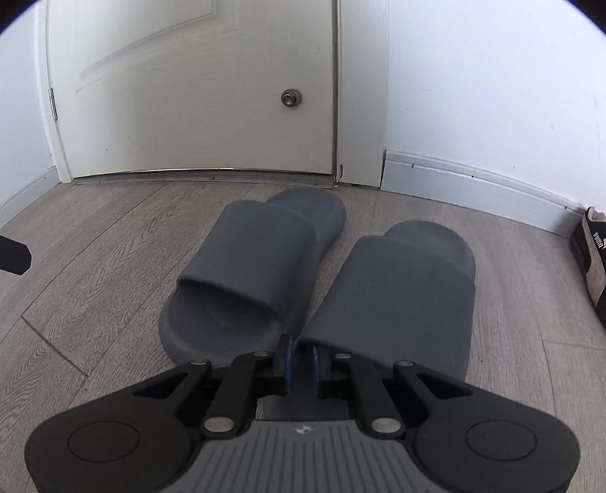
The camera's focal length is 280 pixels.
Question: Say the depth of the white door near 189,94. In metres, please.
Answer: 0.403

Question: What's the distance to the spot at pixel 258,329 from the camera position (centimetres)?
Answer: 17.1

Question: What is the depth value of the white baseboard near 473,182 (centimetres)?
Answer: 36.4

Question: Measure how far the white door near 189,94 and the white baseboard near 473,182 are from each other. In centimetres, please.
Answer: 50.2

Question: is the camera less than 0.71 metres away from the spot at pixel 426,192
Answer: Yes.

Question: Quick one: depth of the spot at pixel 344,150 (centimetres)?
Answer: 40.7

